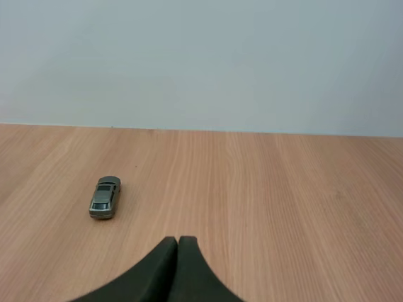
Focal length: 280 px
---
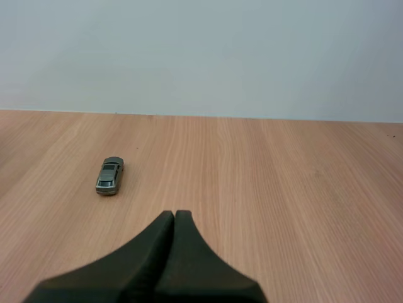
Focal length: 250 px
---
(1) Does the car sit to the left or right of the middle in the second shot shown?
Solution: Left
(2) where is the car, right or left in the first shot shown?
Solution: Left
